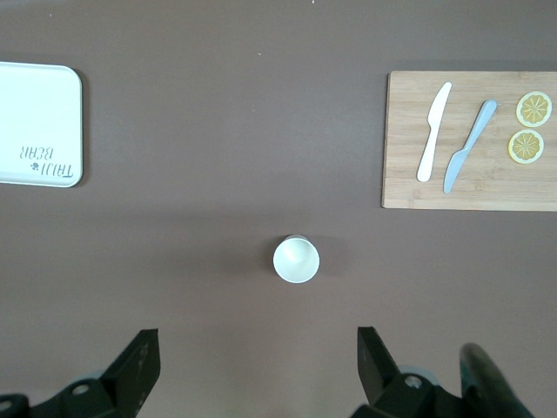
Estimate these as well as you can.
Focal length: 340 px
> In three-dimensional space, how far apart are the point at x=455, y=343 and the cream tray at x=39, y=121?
89.7 centimeters
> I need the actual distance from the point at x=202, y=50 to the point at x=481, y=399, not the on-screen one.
64.0 centimeters
